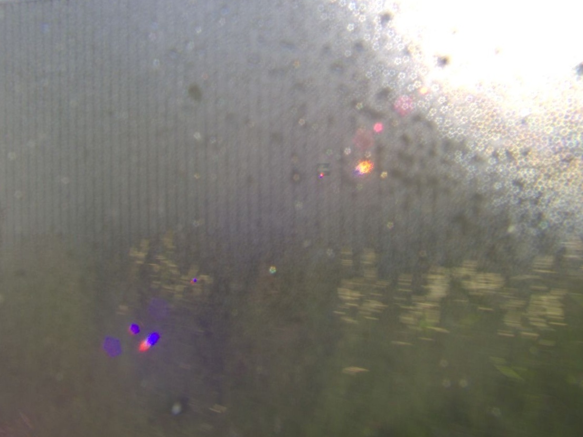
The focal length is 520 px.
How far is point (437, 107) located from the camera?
23.9 ft

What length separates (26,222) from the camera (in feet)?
30.7

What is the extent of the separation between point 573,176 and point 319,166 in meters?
3.27

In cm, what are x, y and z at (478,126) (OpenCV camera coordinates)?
(247, -118, 712)

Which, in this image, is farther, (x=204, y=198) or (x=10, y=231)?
(x=10, y=231)

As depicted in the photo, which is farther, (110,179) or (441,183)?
(110,179)

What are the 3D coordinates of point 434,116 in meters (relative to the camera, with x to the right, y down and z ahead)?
(1.94, -1.34, 7.28)

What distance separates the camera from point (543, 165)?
22.7 ft

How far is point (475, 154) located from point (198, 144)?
4.16 m

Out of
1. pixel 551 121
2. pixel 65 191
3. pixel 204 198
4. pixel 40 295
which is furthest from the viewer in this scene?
pixel 65 191

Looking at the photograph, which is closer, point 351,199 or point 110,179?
point 351,199

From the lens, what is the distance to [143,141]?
8.59 meters

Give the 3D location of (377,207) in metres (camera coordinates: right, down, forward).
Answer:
(1.22, -0.15, 7.47)

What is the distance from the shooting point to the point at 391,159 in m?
7.43

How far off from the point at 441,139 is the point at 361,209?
141cm

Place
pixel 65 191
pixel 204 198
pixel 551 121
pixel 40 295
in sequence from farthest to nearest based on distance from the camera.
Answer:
pixel 65 191 → pixel 204 198 → pixel 551 121 → pixel 40 295

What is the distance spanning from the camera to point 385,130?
7438 mm

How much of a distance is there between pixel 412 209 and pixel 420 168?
21.5 inches

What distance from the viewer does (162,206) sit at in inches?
335

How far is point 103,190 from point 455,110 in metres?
5.83

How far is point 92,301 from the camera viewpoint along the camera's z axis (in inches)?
162

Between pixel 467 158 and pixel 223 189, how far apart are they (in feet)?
11.8

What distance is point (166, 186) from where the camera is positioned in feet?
27.9
